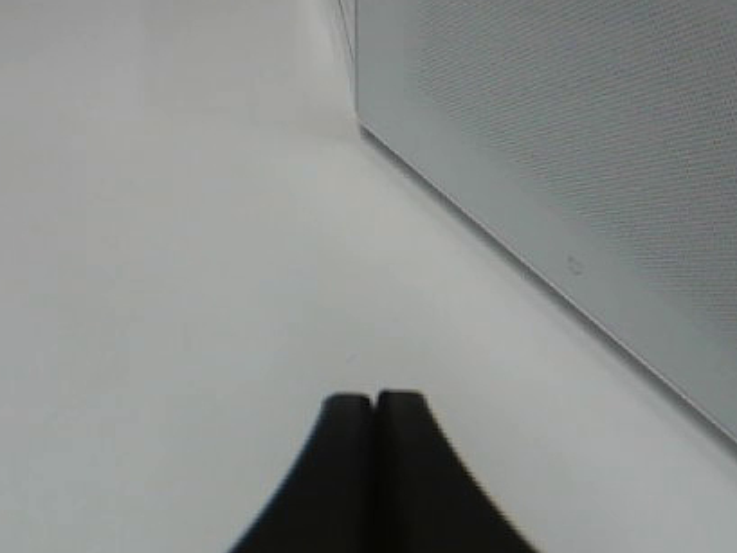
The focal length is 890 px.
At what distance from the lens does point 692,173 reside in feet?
1.08

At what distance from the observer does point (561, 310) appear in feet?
1.47

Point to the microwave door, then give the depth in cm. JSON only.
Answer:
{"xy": [664, 157], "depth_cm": 33.8}

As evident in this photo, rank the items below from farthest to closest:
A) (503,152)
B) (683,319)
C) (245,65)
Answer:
(245,65), (503,152), (683,319)

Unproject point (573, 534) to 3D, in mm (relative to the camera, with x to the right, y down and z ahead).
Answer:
(85, 107, 378)

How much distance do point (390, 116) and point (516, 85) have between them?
120 mm

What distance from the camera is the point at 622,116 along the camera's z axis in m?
0.34

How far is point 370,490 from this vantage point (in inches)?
3.75

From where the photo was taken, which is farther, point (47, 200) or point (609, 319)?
point (47, 200)

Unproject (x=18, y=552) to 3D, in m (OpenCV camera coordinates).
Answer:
(-0.143, 0.112, 0.374)

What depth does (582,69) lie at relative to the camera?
349 millimetres

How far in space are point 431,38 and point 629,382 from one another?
19.0 cm

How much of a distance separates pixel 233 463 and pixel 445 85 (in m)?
0.21

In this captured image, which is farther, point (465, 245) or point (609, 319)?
point (465, 245)

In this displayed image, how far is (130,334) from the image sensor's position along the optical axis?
44.2 cm

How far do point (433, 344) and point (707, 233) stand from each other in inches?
5.73

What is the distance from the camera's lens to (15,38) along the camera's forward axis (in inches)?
23.29

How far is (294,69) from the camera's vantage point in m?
0.57
